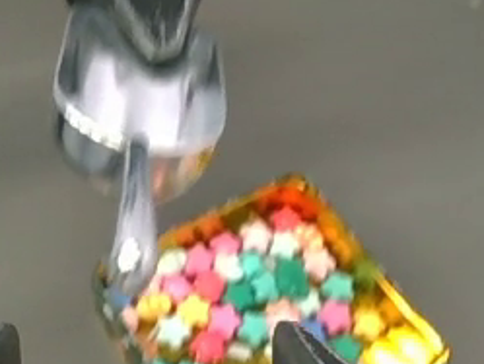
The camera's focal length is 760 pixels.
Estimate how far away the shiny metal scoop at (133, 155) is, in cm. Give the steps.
Real size ~ 5.1 cm
Edge pixels: (58, 138), (200, 171)
Size in pixels = sqrt((200 - 58)**2 + (171 - 138)**2) = 146 px
Distance = focal length * real size / size in pixels = 760 * 5.1 / 146 = 26.5 cm
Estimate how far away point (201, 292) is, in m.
0.52
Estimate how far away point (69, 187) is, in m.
0.59
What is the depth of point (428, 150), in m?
0.63
